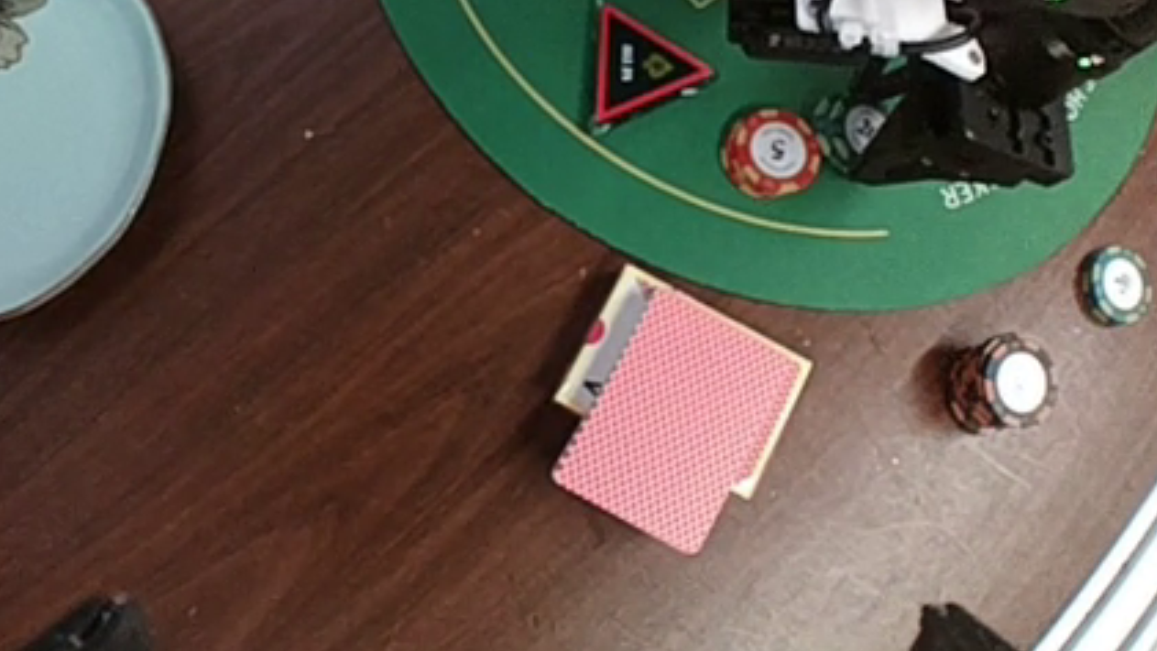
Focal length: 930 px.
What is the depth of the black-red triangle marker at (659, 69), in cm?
43.3
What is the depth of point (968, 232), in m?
0.413
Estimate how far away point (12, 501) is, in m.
0.361
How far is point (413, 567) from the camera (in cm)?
36.1
